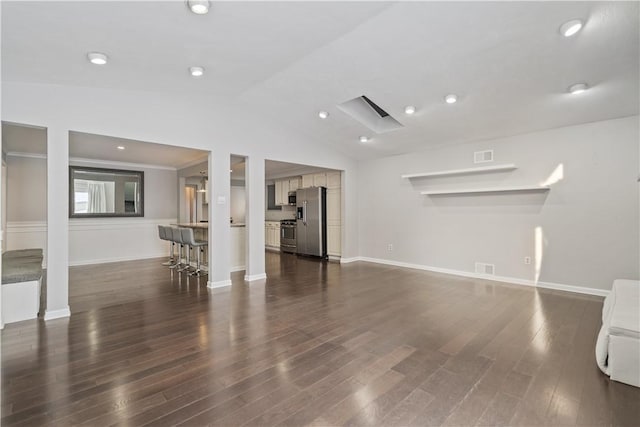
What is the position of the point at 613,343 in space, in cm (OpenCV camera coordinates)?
(215, 95, 229)

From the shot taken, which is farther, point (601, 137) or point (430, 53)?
point (601, 137)

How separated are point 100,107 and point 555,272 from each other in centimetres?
662

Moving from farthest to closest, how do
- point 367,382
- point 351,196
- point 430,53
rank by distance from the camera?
point 351,196, point 430,53, point 367,382

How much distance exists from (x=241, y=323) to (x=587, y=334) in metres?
3.46

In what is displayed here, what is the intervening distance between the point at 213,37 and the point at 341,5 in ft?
3.86

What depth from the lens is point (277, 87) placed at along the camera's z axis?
14.2 ft

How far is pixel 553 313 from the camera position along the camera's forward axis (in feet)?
11.9

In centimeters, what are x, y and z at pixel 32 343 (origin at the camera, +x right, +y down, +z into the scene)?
(-263, 119, 285)

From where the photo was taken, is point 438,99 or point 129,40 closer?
point 129,40

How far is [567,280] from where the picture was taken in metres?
4.59

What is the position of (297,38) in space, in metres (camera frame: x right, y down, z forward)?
(-0.22, -1.72, 3.06)

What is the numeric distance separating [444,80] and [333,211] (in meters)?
4.23

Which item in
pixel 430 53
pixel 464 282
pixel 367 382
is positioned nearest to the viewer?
pixel 367 382

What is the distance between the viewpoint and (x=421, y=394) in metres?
2.08

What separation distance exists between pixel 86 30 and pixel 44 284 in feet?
15.4

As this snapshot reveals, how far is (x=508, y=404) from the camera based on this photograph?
6.49 feet

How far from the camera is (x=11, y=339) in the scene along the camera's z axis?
9.60ft

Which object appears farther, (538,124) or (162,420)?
(538,124)

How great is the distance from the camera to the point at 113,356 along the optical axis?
261 cm

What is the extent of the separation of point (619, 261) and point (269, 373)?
4.81 m

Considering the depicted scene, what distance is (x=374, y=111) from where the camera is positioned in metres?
5.51

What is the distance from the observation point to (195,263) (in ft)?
21.4
